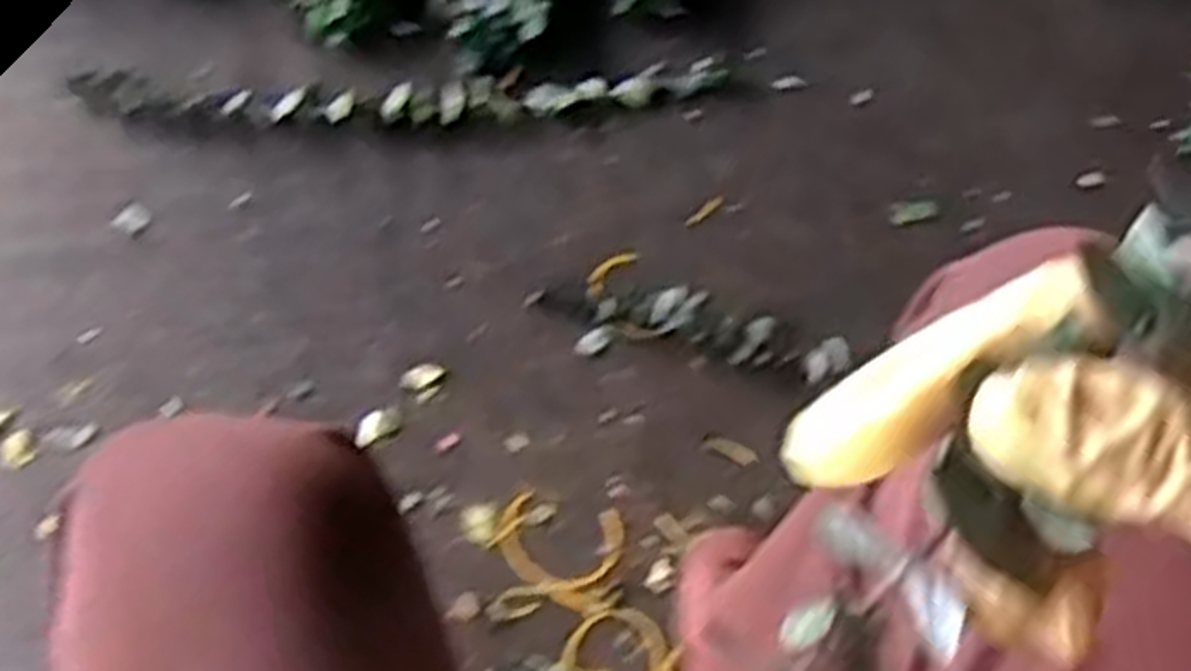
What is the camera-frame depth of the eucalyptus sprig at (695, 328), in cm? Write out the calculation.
Edge pixels: (525, 301), (851, 352)
Physical span parallel to the image plane ~ 23.9 cm
Apparent span = sqrt((851 - 525)**2 + (352 - 301)**2) = 330 px
Focal length ~ 1260 px
Depth = focal length * physical span / apparent span = 1260 * 23.9 / 330 = 91.3 cm
